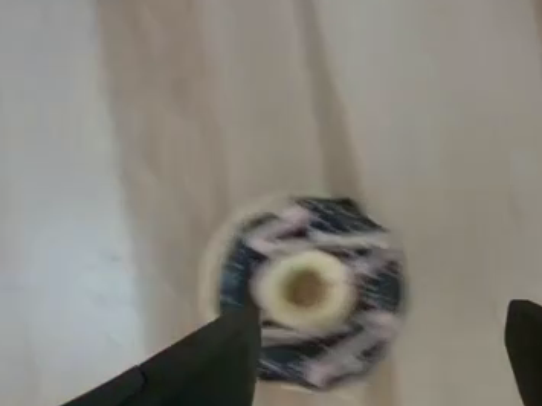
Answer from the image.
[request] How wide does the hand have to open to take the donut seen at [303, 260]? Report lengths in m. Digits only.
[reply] 0.090
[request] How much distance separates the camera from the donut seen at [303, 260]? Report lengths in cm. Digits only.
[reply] 20.2
